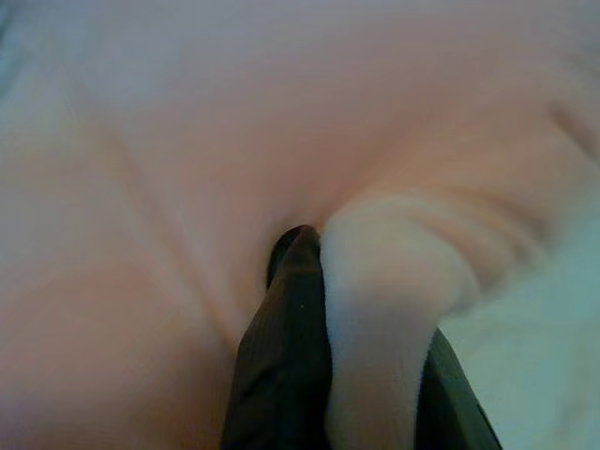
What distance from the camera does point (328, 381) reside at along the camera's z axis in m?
0.055

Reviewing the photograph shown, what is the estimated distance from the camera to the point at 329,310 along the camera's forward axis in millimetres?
62

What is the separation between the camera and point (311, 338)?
0.187ft

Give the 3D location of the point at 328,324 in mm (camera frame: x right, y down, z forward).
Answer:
(5, 16, 60)

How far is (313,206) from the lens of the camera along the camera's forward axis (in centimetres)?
9.8

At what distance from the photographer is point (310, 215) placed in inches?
3.83

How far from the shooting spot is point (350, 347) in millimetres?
59

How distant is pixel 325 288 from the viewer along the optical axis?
2.56 inches

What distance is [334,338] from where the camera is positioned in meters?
0.059

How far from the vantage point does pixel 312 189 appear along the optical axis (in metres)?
0.100
